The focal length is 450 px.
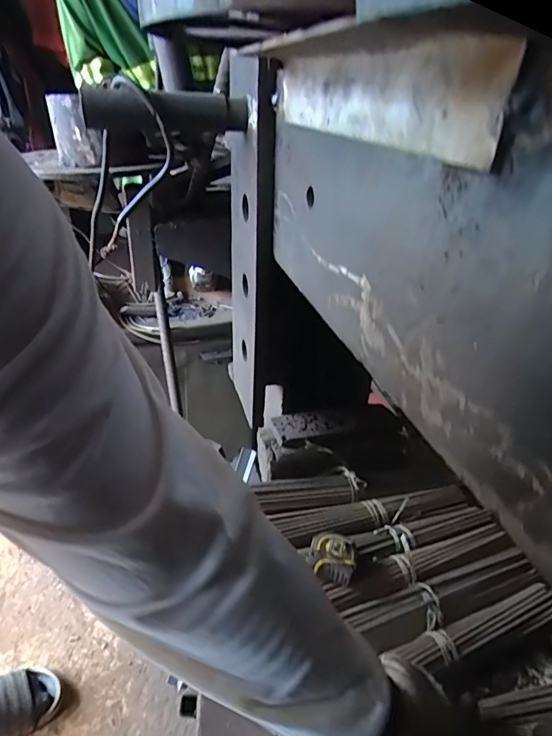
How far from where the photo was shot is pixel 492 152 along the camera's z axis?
6.54 inches

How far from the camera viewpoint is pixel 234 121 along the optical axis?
47.6cm

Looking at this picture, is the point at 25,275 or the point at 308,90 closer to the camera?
the point at 25,275

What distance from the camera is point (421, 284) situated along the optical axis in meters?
0.229

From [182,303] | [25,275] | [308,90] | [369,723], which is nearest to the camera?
[25,275]

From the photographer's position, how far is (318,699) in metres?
0.282

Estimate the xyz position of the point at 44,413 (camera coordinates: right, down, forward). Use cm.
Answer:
(-9.0, 1.8, 17.4)

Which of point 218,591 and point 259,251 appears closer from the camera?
point 218,591

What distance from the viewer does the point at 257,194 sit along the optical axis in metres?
0.459

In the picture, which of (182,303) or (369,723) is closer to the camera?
(369,723)

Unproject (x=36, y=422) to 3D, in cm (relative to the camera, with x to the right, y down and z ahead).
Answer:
(-9.3, 2.1, 17.4)

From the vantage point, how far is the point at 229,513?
9.43 inches

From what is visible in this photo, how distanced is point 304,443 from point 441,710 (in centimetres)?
36.5

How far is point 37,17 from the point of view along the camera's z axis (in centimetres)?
201.4

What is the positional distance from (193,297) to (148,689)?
0.806m

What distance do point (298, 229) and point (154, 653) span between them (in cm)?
32.9

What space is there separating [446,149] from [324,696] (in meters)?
0.319

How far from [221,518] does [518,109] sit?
21.6 cm

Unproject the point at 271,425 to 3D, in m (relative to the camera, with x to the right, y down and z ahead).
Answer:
(-0.007, 0.093, 0.726)

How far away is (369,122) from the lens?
0.249 meters

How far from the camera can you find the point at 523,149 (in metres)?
0.159

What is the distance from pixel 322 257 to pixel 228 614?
25.5cm

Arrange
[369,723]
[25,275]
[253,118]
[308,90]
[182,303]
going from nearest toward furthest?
1. [25,275]
2. [369,723]
3. [308,90]
4. [253,118]
5. [182,303]
